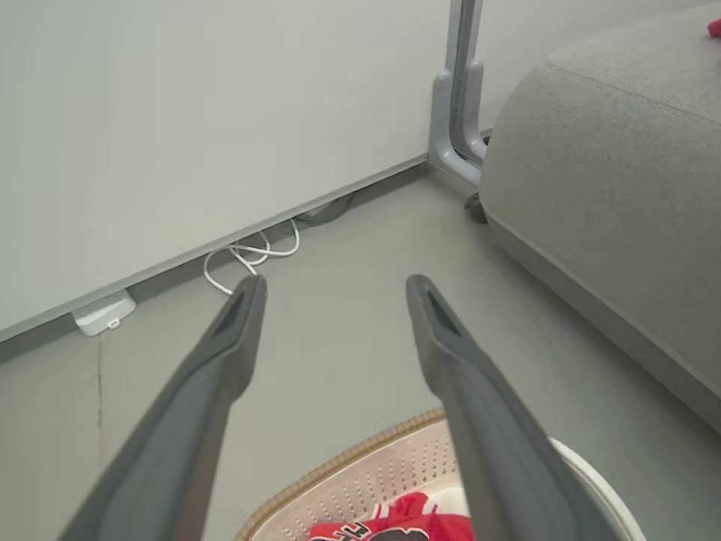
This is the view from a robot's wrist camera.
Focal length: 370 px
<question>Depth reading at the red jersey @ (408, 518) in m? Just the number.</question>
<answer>0.378</answer>
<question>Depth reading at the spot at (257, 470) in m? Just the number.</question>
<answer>0.465</answer>
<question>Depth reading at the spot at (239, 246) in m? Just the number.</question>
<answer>0.723</answer>
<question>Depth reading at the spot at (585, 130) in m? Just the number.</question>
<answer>0.400</answer>
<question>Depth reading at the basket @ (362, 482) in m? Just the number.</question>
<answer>0.358</answer>
